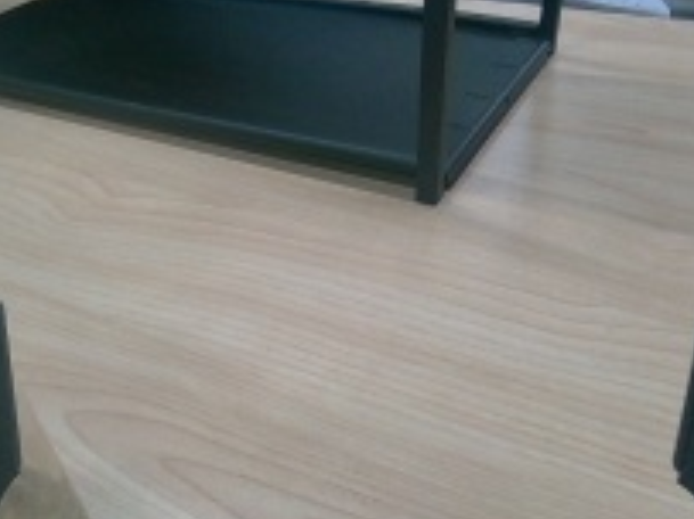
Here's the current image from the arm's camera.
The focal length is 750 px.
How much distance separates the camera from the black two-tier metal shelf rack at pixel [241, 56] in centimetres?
approx. 50.8 centimetres

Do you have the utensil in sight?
no

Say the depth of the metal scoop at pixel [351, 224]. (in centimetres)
no metal scoop in this image

